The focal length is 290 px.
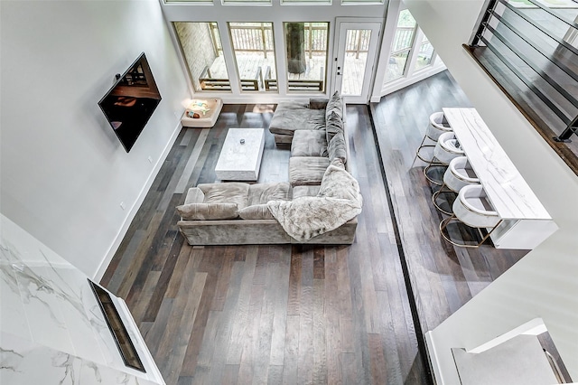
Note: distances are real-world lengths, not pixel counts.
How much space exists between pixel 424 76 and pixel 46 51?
6.96 m

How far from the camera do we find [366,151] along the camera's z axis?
5.20 m

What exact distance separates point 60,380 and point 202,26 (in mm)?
6172

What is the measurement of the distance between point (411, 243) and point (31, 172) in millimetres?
4354

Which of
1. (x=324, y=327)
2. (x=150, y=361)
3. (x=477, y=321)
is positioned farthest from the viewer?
(x=324, y=327)

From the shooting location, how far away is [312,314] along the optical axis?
10.9 feet

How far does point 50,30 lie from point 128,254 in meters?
2.71

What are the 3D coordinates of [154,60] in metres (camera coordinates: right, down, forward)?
(-2.28, -2.25, 4.87)

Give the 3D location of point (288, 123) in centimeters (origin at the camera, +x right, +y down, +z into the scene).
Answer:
(-1, -127, 526)

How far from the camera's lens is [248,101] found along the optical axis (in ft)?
21.1

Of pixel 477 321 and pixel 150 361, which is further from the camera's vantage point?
pixel 150 361

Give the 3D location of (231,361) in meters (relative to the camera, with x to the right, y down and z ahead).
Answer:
(-0.60, 1.77, 3.01)

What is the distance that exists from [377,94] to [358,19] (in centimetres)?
153

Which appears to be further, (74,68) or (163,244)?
(163,244)

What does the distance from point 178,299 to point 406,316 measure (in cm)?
269

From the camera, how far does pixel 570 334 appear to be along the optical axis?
53.9 inches

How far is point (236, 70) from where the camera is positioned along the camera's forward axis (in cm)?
598

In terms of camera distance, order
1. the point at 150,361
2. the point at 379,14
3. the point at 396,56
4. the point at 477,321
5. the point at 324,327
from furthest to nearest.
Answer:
the point at 396,56 → the point at 379,14 → the point at 324,327 → the point at 150,361 → the point at 477,321

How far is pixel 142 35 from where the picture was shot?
4516mm

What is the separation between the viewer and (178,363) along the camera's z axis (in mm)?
2998

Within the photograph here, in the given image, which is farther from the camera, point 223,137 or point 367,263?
point 223,137

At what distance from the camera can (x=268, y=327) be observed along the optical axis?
323 cm

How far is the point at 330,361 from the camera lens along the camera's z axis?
2.98m
